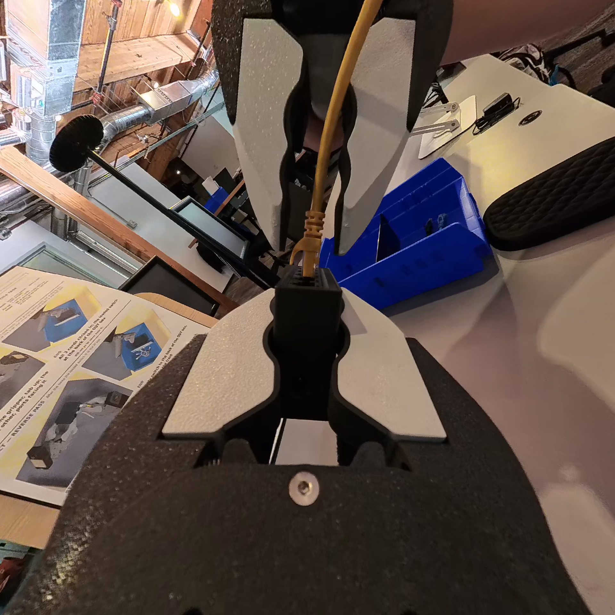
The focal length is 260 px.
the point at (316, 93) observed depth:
13 cm
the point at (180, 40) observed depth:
462 cm
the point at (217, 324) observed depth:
10 cm
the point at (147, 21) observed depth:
385 cm
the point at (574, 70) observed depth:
164 cm
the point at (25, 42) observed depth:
189 cm
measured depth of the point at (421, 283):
41 cm
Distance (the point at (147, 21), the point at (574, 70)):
540 cm
